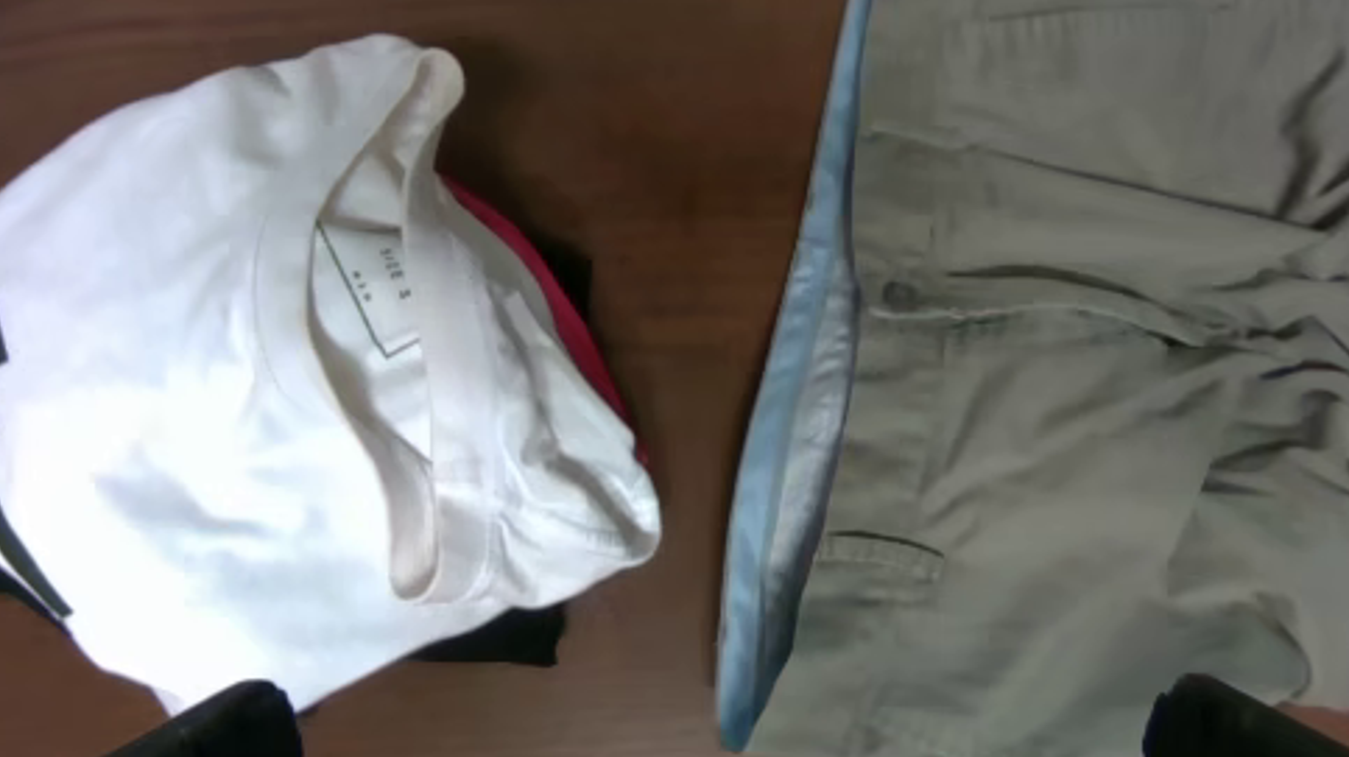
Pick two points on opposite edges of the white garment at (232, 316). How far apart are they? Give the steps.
Actual span ≈ 20.2 cm
Opposite edges: (143, 102), (379, 667)
Span in the image = sqrt((379 - 143)^2 + (667 - 102)^2) = 612 px
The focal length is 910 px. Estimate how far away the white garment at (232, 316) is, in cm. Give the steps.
Distance = focal length * actual span / span in the image = 910 * 20.2 / 612 = 30.0 cm
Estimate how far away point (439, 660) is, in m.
0.381
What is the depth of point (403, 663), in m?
0.400
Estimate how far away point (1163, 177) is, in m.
0.429
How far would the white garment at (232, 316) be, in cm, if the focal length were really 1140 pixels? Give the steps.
Distance = focal length * actual span / span in the image = 1140 * 20.2 / 612 = 37.6 cm
